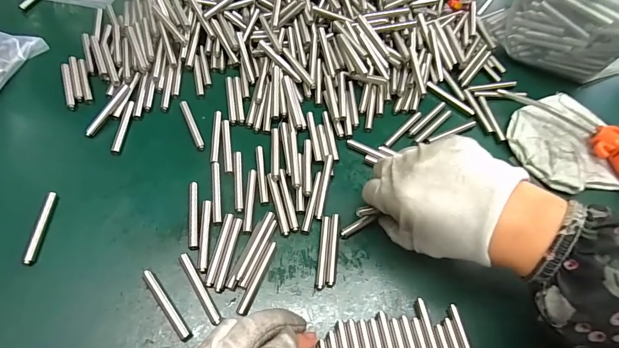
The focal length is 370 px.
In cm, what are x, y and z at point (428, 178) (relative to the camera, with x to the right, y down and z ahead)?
(7.8, 0.3, 24.3)

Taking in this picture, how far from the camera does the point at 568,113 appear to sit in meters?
0.39

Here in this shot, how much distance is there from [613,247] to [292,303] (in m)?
0.20

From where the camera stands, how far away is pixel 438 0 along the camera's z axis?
0.46m

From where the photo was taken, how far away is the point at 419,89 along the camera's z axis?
37.7cm

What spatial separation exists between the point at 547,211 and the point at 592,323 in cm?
6.3

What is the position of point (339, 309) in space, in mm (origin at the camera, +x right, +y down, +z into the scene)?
(23, 101, 277)

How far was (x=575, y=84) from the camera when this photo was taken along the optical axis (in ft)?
1.39

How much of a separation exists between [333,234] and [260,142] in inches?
4.39

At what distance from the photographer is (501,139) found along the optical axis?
0.37 meters

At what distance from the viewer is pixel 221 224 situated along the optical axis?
0.30 metres

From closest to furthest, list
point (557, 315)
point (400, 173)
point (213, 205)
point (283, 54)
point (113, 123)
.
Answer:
point (557, 315) < point (400, 173) < point (213, 205) < point (113, 123) < point (283, 54)

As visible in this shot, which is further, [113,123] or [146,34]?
[146,34]

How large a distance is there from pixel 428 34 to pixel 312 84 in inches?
5.99

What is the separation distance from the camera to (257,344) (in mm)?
221

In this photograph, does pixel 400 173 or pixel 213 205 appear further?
pixel 213 205

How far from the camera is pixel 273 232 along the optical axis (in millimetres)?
301

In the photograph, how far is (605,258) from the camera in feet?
0.65

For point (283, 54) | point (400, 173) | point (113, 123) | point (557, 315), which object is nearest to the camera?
point (557, 315)

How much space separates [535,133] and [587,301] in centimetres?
20.2

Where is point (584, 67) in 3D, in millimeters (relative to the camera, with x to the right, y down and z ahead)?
(292, -113, 393)

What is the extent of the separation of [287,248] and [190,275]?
0.08m
